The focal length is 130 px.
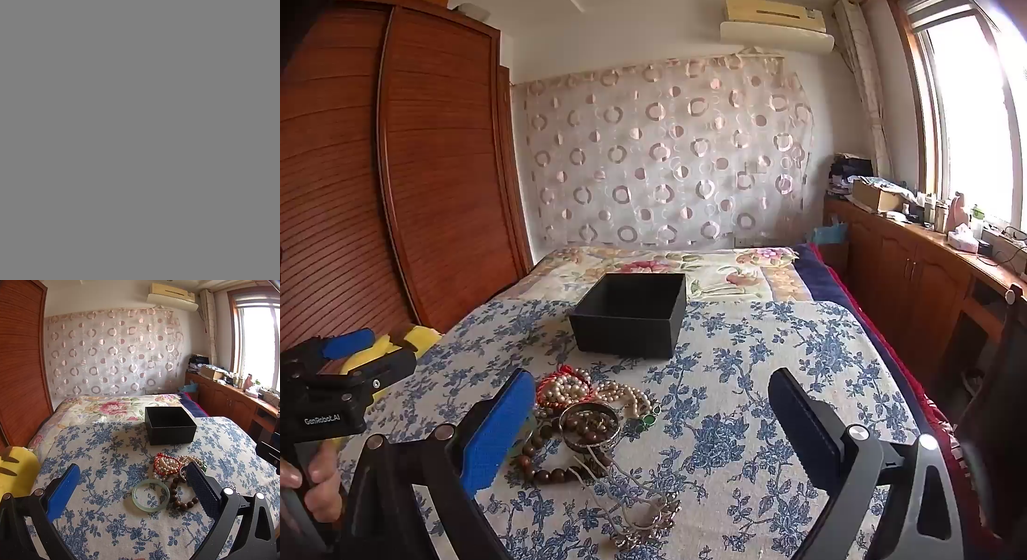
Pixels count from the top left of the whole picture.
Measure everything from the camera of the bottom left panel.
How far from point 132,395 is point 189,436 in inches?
79.19

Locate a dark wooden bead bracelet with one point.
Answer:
[178, 497]

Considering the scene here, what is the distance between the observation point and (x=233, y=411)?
1292 millimetres

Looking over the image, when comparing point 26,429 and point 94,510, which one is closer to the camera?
point 94,510

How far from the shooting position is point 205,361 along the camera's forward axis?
1942 millimetres

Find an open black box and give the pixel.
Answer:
(170,425)

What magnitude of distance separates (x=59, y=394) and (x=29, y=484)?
2000 millimetres

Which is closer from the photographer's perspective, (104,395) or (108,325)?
(108,325)

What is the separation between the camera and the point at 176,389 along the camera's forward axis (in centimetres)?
234.8

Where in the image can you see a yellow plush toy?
(4, 482)

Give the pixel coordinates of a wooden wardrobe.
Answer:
(15, 361)

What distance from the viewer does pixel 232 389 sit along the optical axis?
128.6 cm

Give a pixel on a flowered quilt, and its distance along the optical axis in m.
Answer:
(116, 407), 1.282 m

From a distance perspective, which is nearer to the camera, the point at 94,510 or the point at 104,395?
the point at 94,510

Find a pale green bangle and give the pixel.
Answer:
[151,494]

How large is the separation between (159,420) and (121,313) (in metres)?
2.066

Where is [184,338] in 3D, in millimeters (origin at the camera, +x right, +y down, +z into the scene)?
(811, -1460, 1942)

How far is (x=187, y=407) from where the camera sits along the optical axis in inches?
51.70

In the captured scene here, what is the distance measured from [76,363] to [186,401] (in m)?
1.727

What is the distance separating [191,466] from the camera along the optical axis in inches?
3.85

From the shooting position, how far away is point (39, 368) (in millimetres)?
896

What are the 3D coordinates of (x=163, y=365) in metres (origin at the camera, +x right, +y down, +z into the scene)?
(0.404, -0.937, 2.109)

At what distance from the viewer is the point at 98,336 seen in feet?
5.575
